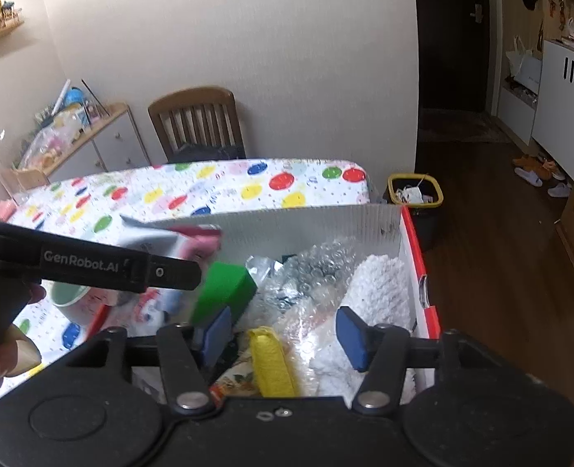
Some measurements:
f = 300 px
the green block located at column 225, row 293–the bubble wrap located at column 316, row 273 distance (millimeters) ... 80
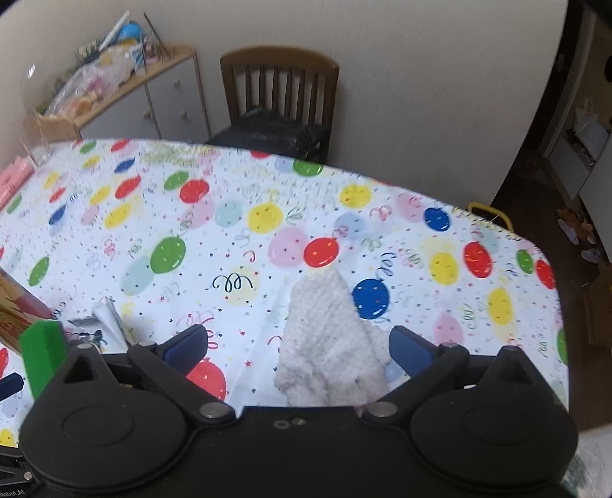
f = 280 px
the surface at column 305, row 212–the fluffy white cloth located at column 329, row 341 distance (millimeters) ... 167
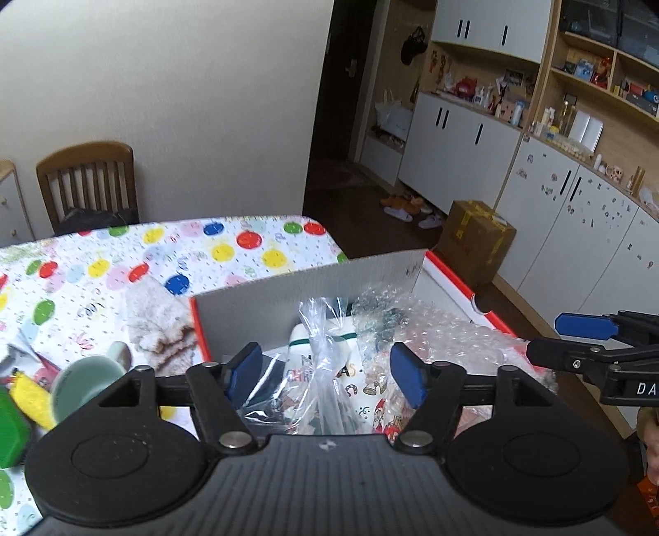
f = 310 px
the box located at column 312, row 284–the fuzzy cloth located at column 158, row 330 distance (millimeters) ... 177
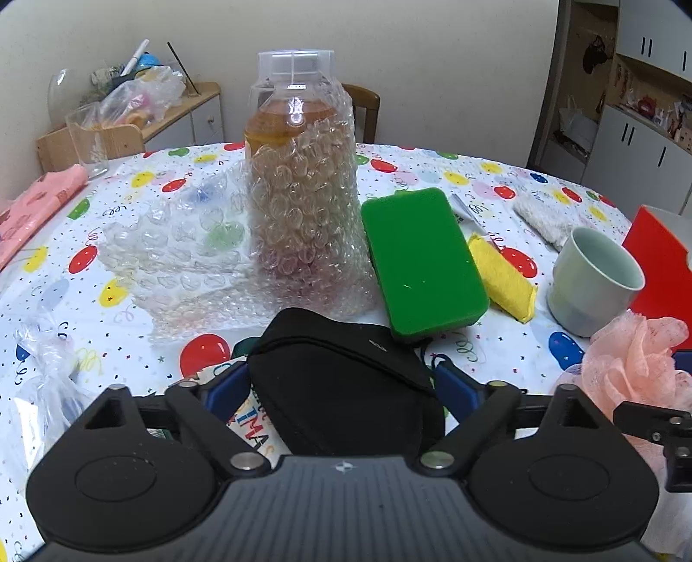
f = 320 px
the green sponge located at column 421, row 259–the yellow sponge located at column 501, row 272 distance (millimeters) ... 86
